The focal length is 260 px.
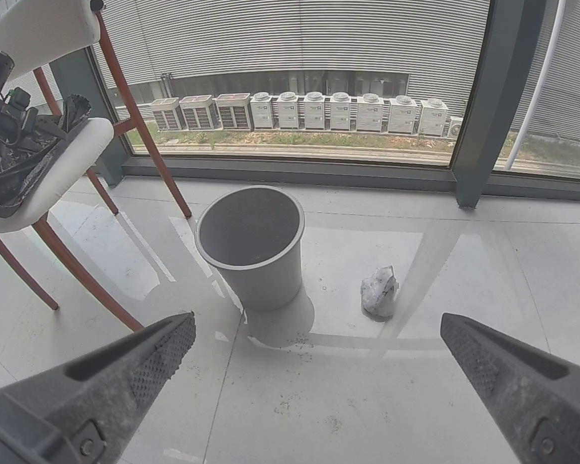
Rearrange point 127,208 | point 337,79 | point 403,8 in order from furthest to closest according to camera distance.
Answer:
point 127,208 > point 337,79 > point 403,8

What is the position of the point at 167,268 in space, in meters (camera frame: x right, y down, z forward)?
(-0.356, 0.111, 0.739)

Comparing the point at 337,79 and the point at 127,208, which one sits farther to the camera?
the point at 127,208

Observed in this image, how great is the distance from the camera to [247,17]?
0.562 m

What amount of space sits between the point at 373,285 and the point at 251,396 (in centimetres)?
36.7

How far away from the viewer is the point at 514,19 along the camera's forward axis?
0.314 metres

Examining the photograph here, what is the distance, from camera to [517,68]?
1.240 feet

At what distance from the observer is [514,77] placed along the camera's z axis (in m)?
0.395

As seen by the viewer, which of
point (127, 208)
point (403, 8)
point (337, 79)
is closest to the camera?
point (403, 8)

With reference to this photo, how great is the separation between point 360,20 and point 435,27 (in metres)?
0.202

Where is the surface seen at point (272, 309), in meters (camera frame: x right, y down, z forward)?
(-0.044, 0.187, 0.633)

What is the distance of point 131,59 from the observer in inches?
27.68

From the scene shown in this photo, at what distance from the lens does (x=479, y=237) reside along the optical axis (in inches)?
26.21

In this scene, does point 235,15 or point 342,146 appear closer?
point 235,15

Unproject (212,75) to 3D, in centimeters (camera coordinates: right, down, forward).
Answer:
(-25.2, -47.2, 70.8)

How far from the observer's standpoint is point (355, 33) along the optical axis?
54.4 cm

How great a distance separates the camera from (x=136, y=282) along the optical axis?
71.1cm

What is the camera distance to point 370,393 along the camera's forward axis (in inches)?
18.89

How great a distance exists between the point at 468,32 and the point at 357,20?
1.005 ft

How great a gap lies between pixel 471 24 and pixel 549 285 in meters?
0.753

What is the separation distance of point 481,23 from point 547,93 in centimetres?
32.1

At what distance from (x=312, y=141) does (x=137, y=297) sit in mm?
703

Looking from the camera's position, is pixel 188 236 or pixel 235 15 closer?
pixel 235 15
